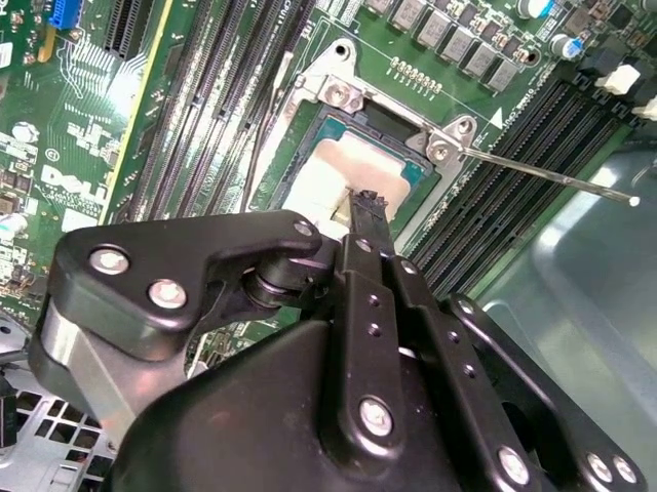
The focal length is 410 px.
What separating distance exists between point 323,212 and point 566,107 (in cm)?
10.2

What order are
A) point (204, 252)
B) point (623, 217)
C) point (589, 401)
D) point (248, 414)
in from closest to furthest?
point (248, 414) → point (204, 252) → point (589, 401) → point (623, 217)

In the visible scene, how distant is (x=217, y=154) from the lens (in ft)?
0.525

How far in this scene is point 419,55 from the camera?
0.476 ft

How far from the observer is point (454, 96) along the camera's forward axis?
6.03 inches

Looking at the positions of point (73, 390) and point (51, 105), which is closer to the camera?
point (73, 390)

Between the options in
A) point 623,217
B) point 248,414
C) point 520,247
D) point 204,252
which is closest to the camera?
point 248,414

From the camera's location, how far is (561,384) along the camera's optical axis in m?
0.151

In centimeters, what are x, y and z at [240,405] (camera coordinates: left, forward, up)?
(1.3, 6.1, -2.4)

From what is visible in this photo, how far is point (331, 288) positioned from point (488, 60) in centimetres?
10.0

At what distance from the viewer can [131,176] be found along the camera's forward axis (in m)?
0.149

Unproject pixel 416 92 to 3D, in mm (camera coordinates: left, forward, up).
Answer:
(-33, 152, 57)

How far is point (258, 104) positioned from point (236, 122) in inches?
0.43

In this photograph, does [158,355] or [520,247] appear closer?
[158,355]

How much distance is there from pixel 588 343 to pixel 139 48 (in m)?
0.192

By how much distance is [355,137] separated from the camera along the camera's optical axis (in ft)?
0.504

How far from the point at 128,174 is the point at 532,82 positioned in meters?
0.152

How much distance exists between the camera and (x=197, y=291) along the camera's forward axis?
7.4 centimetres

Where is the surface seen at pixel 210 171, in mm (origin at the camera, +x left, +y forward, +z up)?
(47, 164, 29)

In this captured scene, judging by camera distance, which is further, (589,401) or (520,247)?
(520,247)

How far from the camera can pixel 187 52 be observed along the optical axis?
0.456 feet

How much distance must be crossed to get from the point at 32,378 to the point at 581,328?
0.978 feet

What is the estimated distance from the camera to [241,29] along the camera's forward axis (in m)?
0.138
